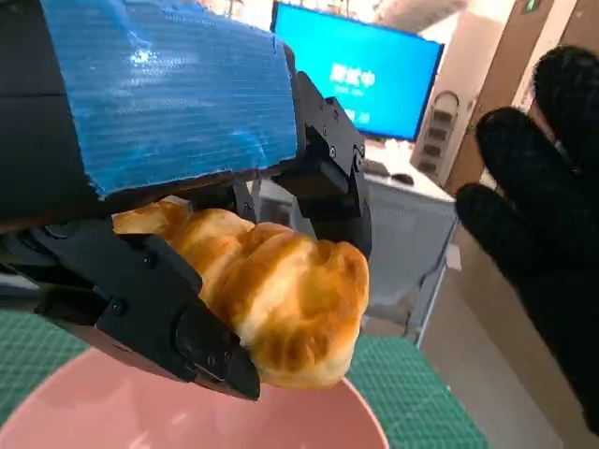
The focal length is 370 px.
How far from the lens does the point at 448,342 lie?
6.293 ft

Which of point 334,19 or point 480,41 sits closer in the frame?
point 334,19

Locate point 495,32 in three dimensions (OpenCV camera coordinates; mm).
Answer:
(2184, -2157, 4023)

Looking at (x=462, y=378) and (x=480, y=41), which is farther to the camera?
(x=480, y=41)

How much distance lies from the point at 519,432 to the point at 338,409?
1.598 meters

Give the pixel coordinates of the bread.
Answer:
(281, 298)

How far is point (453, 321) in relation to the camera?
2135mm

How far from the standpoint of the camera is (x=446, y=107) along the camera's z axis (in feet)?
13.204

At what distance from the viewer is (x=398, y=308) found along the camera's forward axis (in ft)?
3.543

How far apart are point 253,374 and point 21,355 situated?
0.324 m

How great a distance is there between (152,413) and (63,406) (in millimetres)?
71

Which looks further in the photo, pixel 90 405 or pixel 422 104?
pixel 422 104

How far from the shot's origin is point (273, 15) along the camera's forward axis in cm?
114.3

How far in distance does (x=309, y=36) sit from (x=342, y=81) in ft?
0.576

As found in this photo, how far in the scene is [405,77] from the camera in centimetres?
124.3

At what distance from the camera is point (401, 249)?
1018mm

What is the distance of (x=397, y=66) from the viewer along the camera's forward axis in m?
1.230

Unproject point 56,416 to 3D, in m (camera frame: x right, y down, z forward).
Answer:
(-0.126, 0.099, 0.189)
